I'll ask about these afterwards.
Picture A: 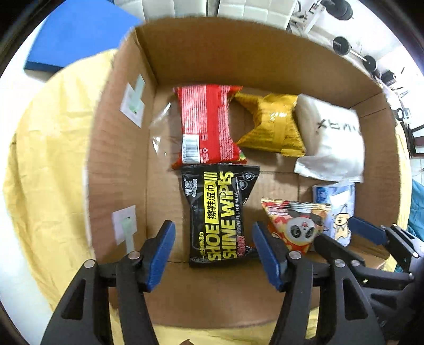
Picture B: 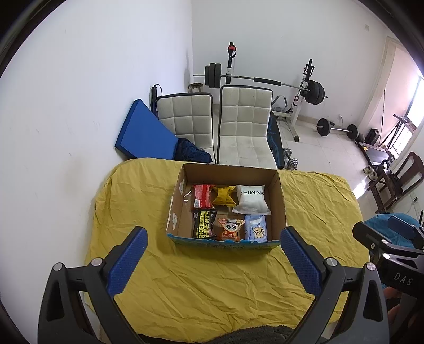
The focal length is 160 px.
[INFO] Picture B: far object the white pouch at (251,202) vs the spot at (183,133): the spot at (183,133)
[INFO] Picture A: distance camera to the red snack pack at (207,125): 0.175m
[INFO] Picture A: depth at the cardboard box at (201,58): 0.169m
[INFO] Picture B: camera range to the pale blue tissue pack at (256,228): 0.480m
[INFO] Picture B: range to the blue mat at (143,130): 0.757m
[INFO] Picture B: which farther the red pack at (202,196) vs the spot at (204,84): the spot at (204,84)
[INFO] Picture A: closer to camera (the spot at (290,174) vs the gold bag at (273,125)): the gold bag at (273,125)
